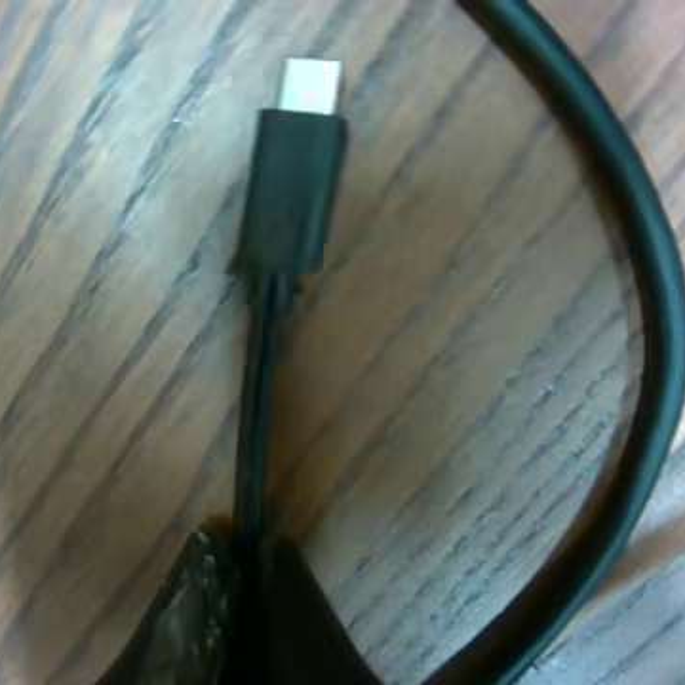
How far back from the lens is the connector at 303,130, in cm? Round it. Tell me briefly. The z-distance from the camera to the connector at 303,130 is 8 centimetres.
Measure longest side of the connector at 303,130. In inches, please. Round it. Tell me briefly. A ruler laid along the connector at 303,130 would read about 1 inch.
